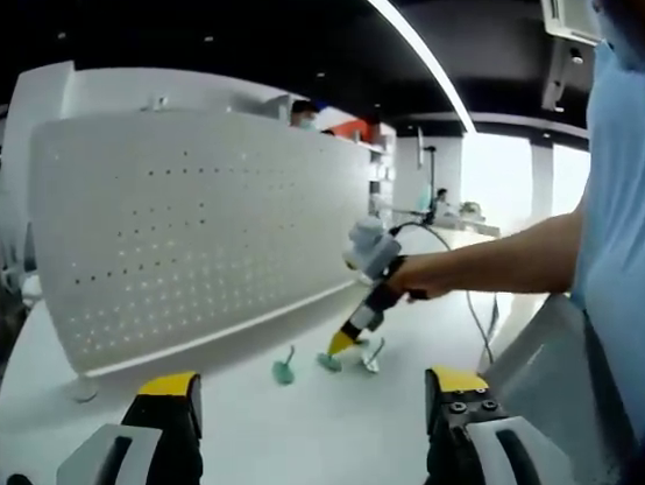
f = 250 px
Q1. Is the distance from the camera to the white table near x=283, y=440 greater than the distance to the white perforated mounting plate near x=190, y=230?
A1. no

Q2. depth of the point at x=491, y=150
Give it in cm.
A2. 386.5 cm

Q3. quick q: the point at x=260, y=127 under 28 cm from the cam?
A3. no

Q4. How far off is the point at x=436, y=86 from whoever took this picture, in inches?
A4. 123.2 in

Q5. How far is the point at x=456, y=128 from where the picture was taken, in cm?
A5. 429.2 cm

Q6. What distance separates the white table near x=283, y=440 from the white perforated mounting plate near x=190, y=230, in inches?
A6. 12.0 in

